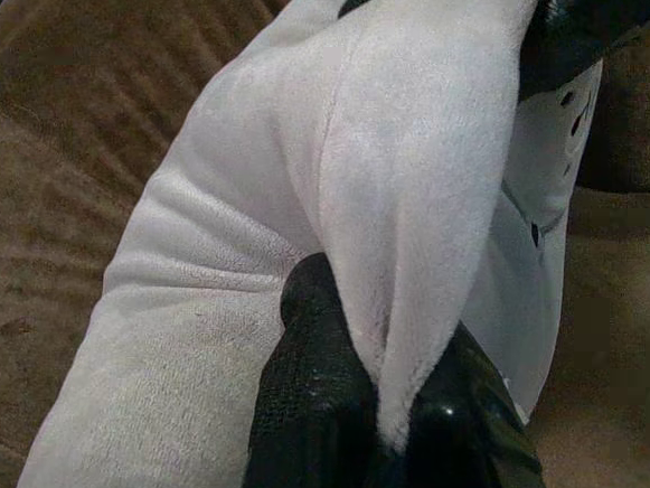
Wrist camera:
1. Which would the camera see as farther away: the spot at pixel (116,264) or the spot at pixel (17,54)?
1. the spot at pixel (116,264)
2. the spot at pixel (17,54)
2
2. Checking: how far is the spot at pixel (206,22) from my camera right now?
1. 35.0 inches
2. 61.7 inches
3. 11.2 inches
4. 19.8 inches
4
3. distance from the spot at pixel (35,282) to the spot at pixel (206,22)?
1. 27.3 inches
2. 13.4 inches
2
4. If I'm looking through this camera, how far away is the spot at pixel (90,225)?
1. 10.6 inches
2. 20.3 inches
2
